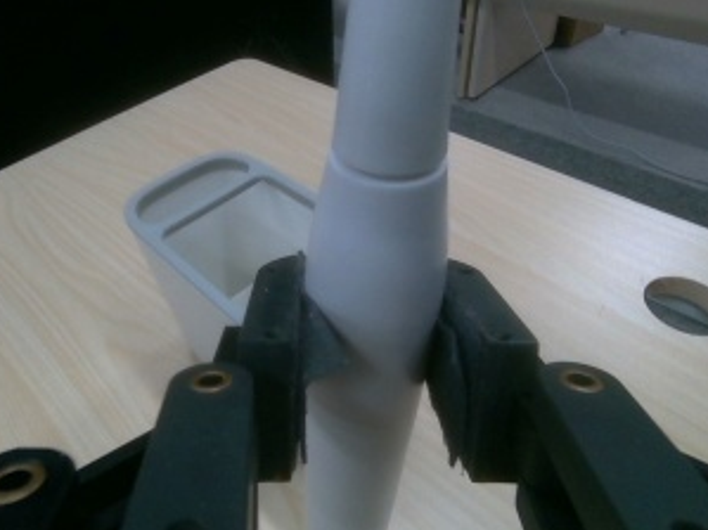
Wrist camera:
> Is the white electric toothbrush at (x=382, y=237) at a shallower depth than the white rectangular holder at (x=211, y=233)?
Yes.
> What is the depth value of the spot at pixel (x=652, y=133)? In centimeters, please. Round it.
167
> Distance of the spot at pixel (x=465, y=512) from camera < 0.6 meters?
Yes.
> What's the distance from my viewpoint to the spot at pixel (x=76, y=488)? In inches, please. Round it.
2
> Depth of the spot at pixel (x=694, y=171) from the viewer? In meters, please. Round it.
1.54
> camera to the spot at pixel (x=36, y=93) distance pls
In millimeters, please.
836
